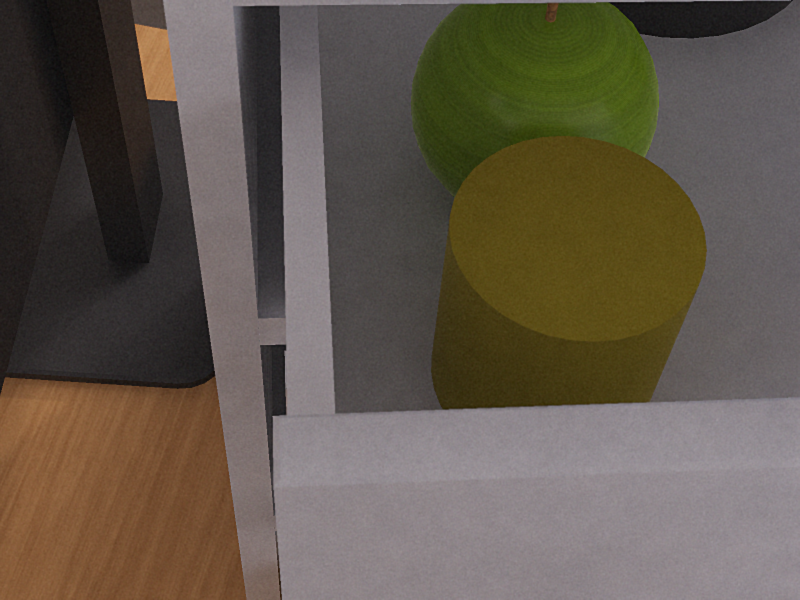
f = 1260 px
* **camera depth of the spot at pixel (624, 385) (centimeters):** 27
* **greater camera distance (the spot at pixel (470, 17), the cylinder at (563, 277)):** spot at pixel (470, 17)
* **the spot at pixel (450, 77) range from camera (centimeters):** 31
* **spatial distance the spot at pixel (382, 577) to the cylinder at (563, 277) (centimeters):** 8
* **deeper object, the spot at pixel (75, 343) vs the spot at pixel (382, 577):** spot at pixel (75, 343)
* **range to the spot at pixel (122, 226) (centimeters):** 75
